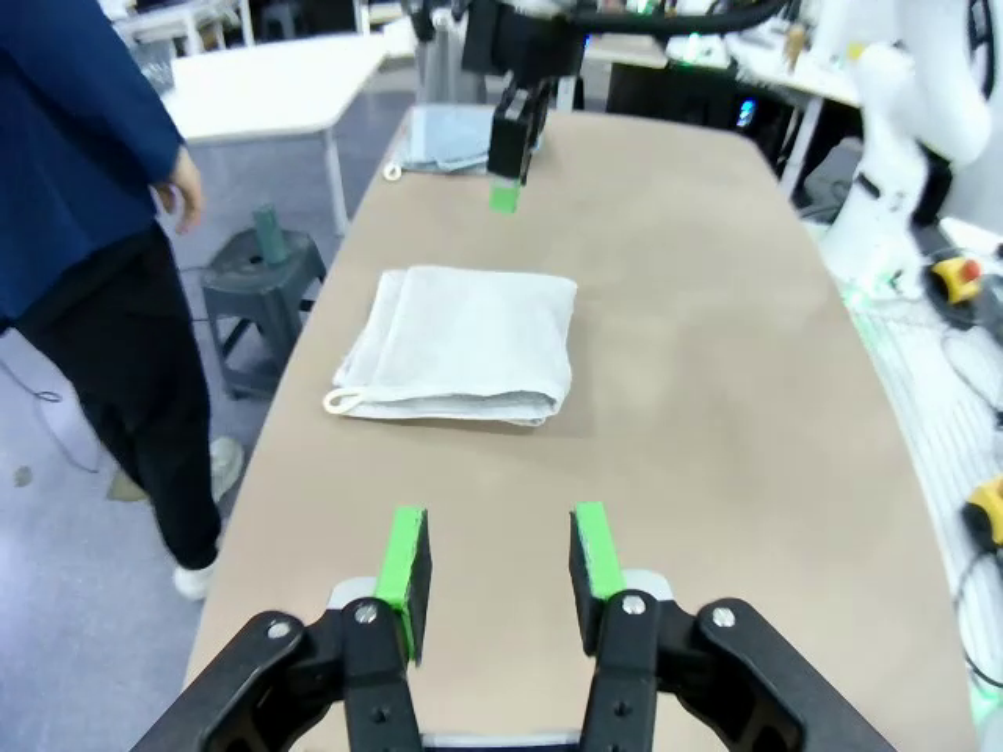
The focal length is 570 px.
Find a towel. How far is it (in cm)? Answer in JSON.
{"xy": [458, 343], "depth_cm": 52.1}
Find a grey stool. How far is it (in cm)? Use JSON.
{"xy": [253, 290], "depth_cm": 126.8}
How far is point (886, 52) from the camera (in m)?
0.606
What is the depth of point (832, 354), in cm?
53.7
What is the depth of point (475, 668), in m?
0.336
